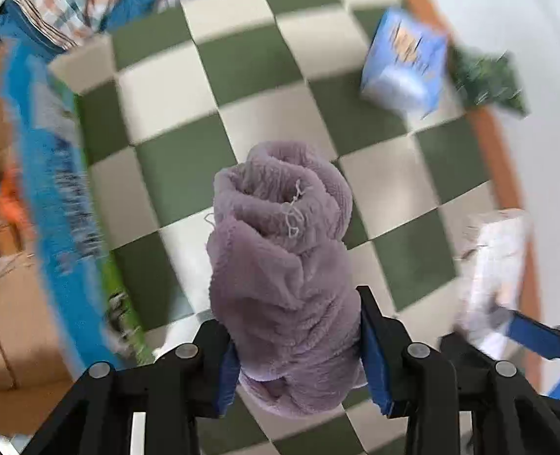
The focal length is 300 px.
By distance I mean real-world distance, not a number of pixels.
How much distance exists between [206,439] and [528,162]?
479mm

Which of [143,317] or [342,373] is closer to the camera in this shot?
[342,373]

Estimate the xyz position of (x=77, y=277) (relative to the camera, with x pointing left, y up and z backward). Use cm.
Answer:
(12.0, -3.1, -14.6)

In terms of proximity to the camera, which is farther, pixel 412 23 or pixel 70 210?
pixel 412 23

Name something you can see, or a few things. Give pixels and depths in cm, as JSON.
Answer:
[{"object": "blue-green milk carton box", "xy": [63, 215], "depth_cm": 15.0}, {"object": "rolled purple fleece cloth", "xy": [283, 254], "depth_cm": 8.4}, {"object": "cigarette pack", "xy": [494, 264], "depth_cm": 14.2}, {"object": "green pouch", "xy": [487, 83], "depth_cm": 21.8}, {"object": "blue tissue pack", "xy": [403, 65], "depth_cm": 21.8}]

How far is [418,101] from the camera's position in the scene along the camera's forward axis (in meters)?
0.225

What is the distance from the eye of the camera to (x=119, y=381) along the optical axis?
0.226ft

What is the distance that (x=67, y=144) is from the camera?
0.585 ft

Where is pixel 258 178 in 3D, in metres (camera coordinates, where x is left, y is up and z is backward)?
(0.007, 0.016, -0.096)

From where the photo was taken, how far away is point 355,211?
24.7 cm

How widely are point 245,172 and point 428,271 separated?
8.93 inches

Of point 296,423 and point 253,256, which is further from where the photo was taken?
point 296,423

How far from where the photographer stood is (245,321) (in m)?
0.088

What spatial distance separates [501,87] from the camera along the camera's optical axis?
0.224 meters

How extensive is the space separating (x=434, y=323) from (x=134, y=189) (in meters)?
0.300

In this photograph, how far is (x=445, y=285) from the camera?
0.847 feet

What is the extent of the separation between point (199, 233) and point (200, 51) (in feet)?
0.529

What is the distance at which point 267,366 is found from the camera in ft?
0.291
